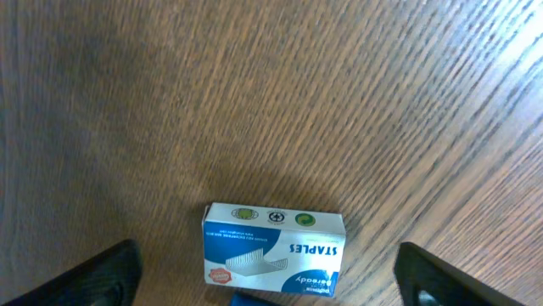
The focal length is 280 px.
From the lens, the surface at (137, 207) is about 119 millimeters away.
The distance of the surface at (380, 52) from the surface at (445, 84) is about 23 millimeters.
The surface at (377, 200) sits 106 millimeters from the camera.
The camera depth at the surface at (445, 84) is 87 millimeters.
The surface at (330, 70) has a depth from the camera of 88 millimeters.
